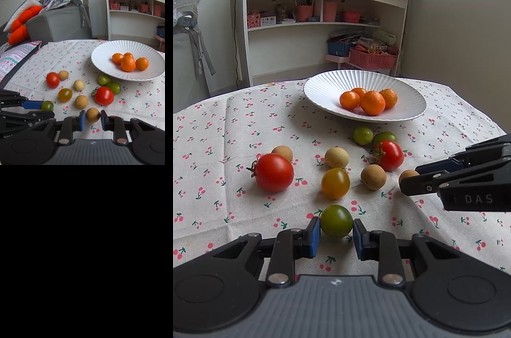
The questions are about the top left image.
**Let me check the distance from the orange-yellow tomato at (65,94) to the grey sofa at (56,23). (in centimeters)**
From the orange-yellow tomato at (65,94) to the grey sofa at (56,23) it is 48.3 cm.

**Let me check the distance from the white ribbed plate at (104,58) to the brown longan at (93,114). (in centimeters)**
From the white ribbed plate at (104,58) to the brown longan at (93,114) it is 18.5 cm.

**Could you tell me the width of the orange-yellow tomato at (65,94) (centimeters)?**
The real-world width of the orange-yellow tomato at (65,94) is close to 3.1 cm.

